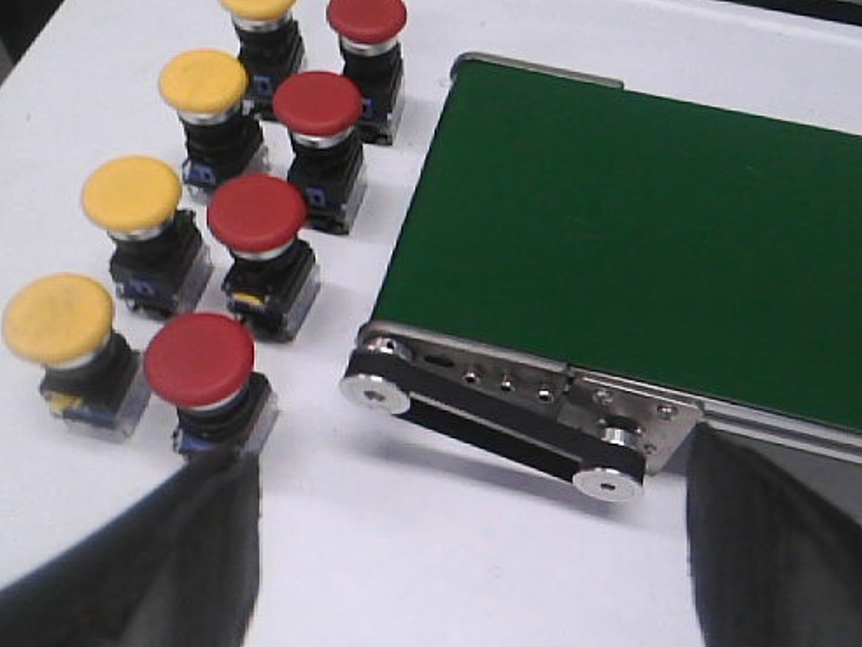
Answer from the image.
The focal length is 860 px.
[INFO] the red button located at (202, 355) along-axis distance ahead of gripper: 19 cm.
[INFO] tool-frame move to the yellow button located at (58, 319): Left: 15 cm, then down: 4 cm, then forward: 20 cm.
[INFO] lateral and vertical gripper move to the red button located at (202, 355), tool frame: Left: 9 cm, then down: 5 cm.
